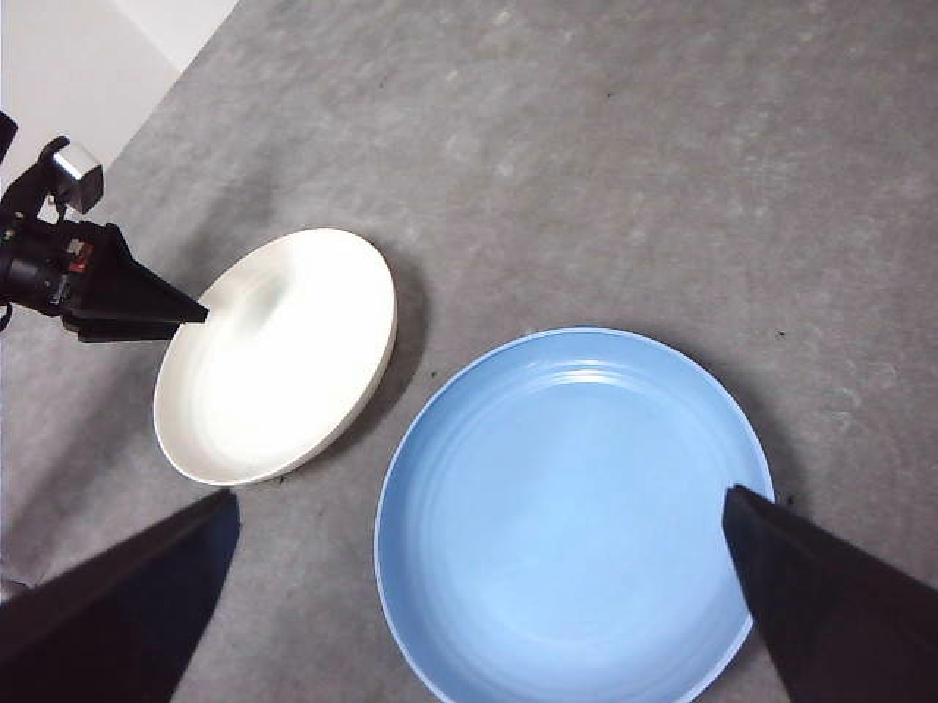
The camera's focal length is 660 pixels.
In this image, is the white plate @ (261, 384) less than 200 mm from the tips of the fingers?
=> No
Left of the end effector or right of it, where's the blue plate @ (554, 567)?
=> right
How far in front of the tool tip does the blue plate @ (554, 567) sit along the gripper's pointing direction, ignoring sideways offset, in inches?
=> 6.3
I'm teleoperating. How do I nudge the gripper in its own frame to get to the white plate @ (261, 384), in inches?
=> left by 6.2; down by 4.8; forward by 12.9
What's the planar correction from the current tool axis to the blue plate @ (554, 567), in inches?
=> right by 1.4; down by 5.8
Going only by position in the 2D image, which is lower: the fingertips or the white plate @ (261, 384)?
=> The fingertips
